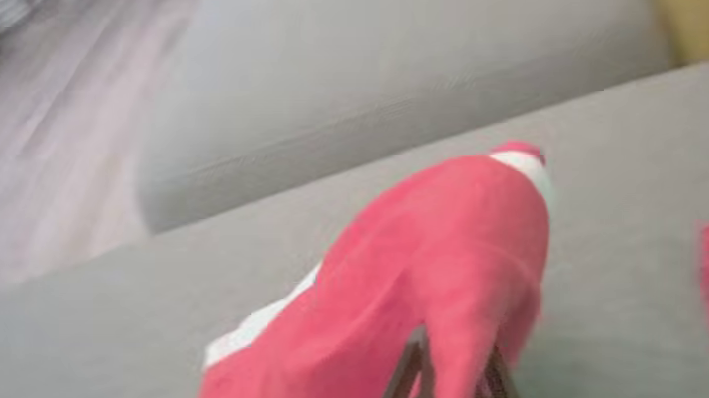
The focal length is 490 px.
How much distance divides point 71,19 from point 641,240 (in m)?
3.022

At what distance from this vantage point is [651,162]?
0.802ft

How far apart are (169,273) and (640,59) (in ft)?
1.370

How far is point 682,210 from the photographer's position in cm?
21.3

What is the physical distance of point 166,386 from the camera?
0.845 feet

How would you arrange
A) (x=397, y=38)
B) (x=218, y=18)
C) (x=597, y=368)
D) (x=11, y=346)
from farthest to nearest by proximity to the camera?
1. (x=218, y=18)
2. (x=397, y=38)
3. (x=11, y=346)
4. (x=597, y=368)

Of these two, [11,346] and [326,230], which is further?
[11,346]

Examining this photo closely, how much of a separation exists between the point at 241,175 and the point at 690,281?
40.8 centimetres

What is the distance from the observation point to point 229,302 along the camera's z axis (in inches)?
11.37

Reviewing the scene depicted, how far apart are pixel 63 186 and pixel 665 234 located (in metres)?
1.559

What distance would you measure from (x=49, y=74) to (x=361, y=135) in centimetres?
216.1

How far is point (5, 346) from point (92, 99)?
1.663 meters

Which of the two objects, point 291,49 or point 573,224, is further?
point 291,49

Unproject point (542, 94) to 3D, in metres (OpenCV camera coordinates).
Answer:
(0.165, -0.093, 0.437)

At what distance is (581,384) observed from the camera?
0.172 m

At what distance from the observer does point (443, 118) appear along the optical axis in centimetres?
45.5

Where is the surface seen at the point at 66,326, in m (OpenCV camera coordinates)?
(-0.184, 0.083, 0.340)

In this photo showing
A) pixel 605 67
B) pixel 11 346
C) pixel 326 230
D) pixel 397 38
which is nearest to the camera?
pixel 326 230

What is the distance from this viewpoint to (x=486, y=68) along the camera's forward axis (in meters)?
0.442

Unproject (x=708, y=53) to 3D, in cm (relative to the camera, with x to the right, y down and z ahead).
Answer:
(30.7, -13.1, 41.0)

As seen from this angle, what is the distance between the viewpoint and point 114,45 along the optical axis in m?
2.174

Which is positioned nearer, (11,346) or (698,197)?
(698,197)

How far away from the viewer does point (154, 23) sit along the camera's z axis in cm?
216.3
